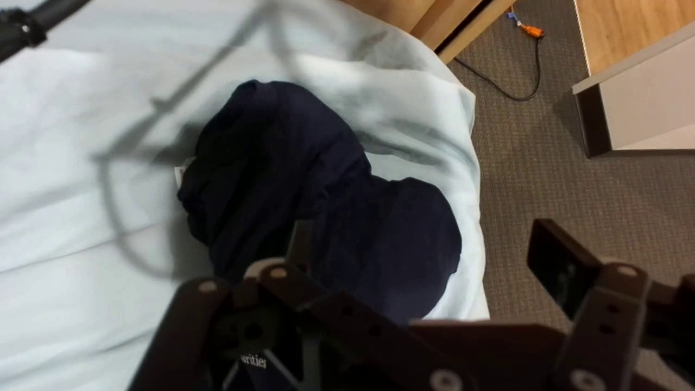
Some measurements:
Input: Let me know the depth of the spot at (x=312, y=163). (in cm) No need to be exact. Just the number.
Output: 29
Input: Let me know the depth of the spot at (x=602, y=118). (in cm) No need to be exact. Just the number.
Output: 143
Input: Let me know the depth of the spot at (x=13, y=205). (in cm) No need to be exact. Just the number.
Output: 27
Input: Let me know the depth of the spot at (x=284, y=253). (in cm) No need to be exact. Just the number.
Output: 27
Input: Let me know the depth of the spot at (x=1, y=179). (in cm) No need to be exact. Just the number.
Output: 27
